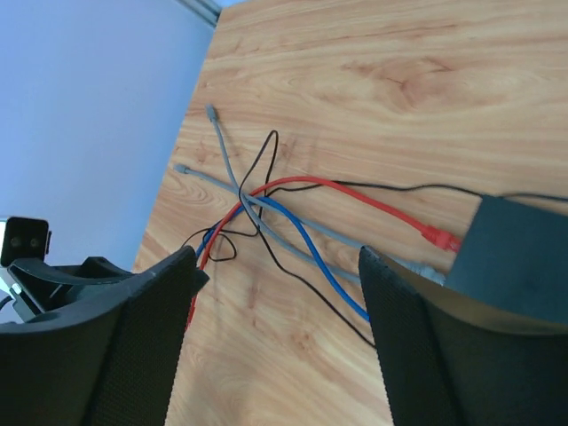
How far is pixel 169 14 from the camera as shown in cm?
62.0

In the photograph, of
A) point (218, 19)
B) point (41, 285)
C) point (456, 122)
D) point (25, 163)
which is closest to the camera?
point (41, 285)

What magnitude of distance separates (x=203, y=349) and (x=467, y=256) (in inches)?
13.57

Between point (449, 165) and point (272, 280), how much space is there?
0.716 feet

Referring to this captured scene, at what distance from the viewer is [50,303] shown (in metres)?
0.240

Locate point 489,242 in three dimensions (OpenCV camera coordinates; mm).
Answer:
(142, 21, 231)

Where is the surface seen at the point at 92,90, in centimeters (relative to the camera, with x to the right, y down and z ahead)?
(-31.3, -20.2, 56.9)

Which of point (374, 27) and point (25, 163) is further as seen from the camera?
point (25, 163)

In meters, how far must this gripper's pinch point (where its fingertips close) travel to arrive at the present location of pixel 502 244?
0.167

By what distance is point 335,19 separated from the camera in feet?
1.377

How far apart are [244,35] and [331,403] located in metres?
0.532

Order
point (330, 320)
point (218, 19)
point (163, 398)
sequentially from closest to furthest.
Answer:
point (163, 398) → point (330, 320) → point (218, 19)

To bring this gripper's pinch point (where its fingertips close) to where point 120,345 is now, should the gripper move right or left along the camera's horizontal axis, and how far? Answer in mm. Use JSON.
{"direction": "left", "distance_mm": 36}

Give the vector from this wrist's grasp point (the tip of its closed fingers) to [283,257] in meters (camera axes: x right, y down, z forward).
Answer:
(0.005, 0.032, 0.241)

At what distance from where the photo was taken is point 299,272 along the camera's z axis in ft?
1.214

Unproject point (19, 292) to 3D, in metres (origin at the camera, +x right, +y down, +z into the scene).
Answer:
(-0.190, 0.059, 0.248)

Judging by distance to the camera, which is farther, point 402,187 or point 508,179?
point 402,187

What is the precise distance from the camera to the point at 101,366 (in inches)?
2.80

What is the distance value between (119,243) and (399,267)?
644mm

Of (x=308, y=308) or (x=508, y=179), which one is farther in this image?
(x=308, y=308)

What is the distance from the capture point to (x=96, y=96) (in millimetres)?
574

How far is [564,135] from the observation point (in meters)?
0.237

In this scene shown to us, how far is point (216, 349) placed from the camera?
43.0cm

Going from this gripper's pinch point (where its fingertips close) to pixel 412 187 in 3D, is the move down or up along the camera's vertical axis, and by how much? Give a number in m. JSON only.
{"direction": "up", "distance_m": 0.041}

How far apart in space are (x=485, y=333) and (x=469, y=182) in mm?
245

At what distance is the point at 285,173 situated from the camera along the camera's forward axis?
1.373ft

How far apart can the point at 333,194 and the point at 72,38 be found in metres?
0.489
